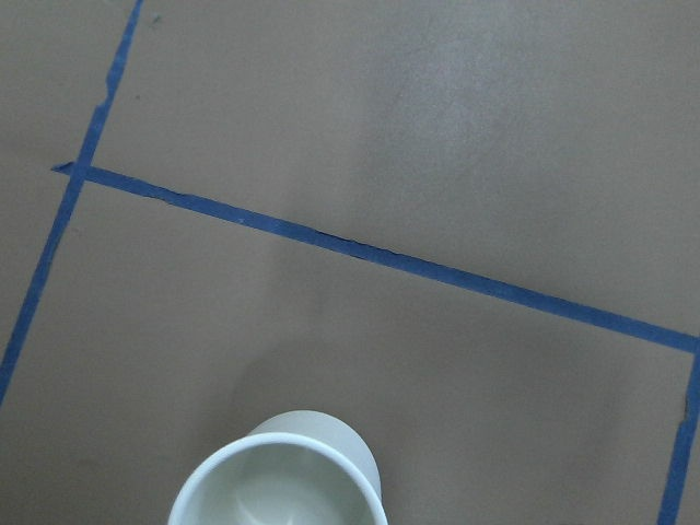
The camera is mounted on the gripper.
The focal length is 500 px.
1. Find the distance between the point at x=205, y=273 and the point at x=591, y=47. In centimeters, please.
27.2 centimeters.
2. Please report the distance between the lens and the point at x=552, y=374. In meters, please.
0.289 meters.
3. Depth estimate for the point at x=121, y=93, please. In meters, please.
0.319 meters.
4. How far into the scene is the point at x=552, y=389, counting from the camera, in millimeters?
288 millimeters.
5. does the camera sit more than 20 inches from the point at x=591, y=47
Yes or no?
No.
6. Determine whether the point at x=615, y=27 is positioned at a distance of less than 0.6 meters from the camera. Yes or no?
Yes.
